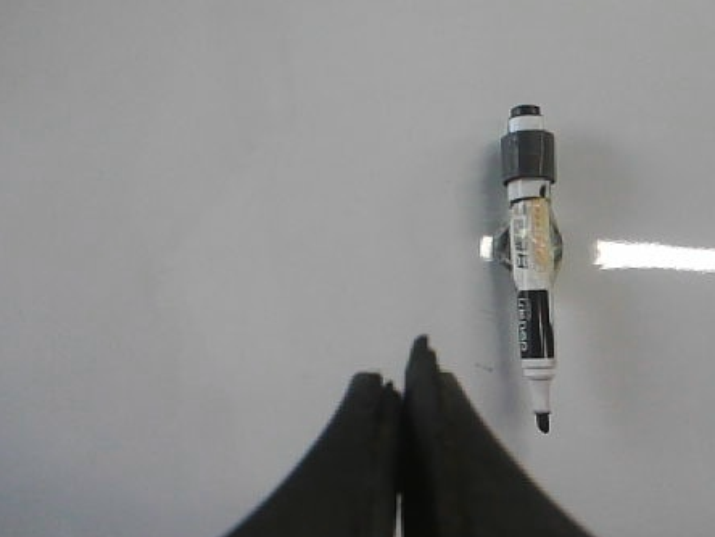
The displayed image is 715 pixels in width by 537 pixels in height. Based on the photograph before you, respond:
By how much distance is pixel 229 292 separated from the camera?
0.37m

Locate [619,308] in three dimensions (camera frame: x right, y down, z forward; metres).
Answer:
(0.118, 0.018, 0.350)

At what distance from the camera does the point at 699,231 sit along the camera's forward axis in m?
0.35

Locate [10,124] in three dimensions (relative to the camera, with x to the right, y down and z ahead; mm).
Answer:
(-164, -68, 386)

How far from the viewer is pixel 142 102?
383mm

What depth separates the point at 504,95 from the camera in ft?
1.20

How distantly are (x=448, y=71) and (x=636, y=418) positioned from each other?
0.590 feet

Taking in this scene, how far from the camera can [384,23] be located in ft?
1.23

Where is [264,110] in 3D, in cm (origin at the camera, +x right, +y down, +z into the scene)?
(-4.4, -7.5, 37.6)

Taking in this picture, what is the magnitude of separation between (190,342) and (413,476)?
10.75 inches

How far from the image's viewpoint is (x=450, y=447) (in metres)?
0.10

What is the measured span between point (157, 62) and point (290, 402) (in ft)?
0.57

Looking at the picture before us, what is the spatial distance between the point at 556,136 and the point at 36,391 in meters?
0.27

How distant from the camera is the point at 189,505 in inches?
14.40

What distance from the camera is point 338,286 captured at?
364 millimetres

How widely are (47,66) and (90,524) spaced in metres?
0.21

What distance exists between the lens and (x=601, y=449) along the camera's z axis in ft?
1.13

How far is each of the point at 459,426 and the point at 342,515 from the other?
0.03m
